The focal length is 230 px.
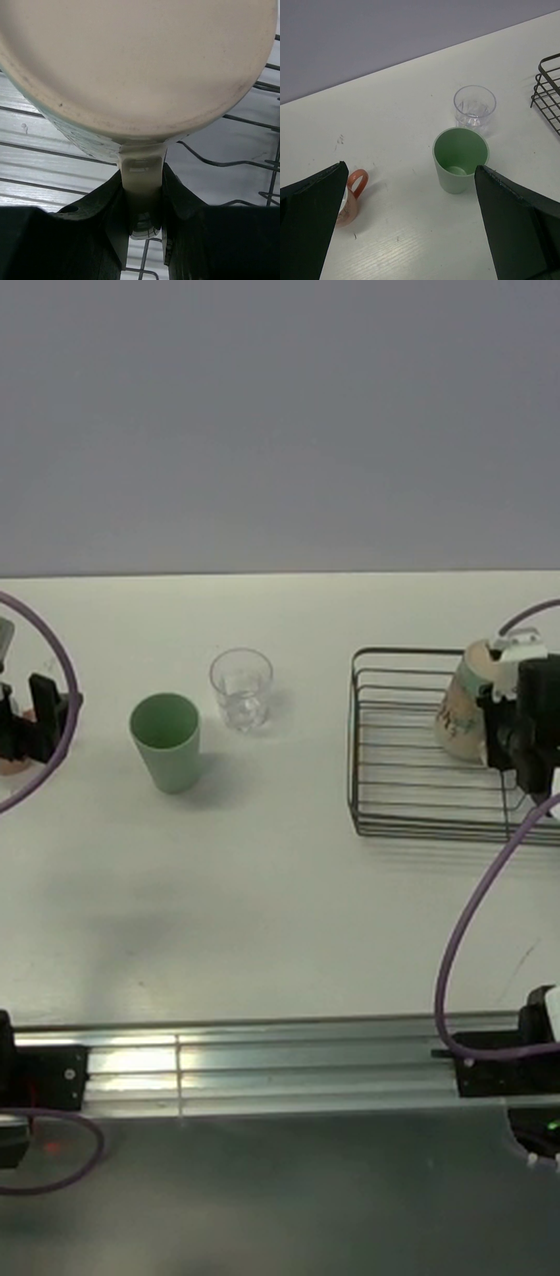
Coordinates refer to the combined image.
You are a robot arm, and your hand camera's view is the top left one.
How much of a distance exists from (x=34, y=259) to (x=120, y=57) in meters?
0.048

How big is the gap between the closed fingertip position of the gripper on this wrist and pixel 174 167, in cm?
8.6

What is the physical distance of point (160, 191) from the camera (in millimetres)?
107

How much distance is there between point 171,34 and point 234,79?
0.022 metres

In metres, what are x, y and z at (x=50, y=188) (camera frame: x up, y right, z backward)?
(-0.046, -0.084, -0.222)

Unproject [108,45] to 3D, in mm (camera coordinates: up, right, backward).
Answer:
(25, -8, -60)

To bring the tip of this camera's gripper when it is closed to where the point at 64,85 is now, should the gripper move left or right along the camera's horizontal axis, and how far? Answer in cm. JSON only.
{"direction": "left", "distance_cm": 2.3}

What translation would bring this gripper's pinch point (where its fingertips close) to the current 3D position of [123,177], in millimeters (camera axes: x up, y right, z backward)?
(2, -11, 51)

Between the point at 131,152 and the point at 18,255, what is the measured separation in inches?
2.09

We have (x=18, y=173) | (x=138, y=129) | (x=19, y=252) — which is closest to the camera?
(x=19, y=252)

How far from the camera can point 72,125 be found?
0.197 feet

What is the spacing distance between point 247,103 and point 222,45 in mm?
189

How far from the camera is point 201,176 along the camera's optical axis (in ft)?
0.754

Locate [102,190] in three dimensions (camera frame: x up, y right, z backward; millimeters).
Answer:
(-21, -16, -98)

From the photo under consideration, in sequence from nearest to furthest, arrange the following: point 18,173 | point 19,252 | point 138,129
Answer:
point 19,252, point 138,129, point 18,173

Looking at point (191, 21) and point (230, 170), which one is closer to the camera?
point (191, 21)

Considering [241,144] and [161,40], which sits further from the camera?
[241,144]

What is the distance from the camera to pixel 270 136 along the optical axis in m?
0.232

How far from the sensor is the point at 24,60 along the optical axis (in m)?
0.058

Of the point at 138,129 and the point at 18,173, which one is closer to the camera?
the point at 138,129

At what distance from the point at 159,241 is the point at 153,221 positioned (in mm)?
127

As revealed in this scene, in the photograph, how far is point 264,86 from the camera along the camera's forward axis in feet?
0.752

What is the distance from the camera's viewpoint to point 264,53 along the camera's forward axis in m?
0.067

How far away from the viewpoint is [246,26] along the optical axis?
65 mm

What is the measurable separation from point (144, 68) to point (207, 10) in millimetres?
25

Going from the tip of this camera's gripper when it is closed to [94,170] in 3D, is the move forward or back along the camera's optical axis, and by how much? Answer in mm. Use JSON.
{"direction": "forward", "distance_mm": 76}

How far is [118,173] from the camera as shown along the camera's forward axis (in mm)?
120
